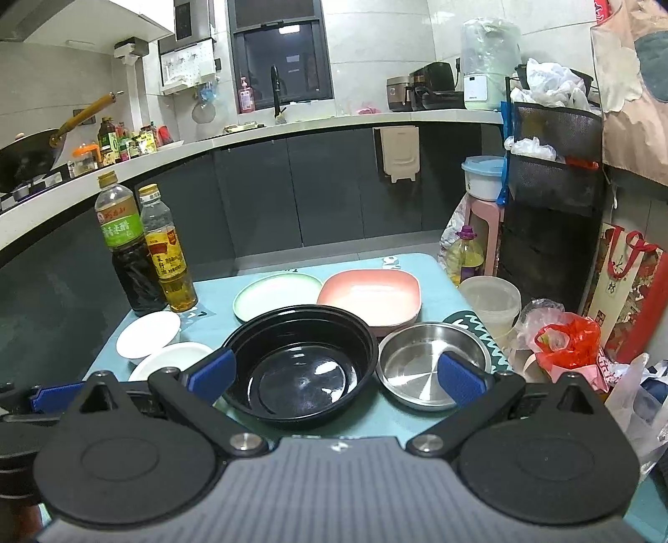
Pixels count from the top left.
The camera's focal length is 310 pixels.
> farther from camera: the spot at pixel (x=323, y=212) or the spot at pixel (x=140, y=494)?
The spot at pixel (x=323, y=212).
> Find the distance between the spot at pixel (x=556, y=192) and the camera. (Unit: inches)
26.8 inches.
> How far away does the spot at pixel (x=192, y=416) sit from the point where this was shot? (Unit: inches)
2.5 inches.
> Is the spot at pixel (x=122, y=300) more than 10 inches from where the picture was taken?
Yes.
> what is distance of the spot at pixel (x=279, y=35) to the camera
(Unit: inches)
64.8 inches.
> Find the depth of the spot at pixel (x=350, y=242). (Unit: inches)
67.8 inches.
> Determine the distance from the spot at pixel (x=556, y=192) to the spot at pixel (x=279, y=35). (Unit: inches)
78.8 inches.
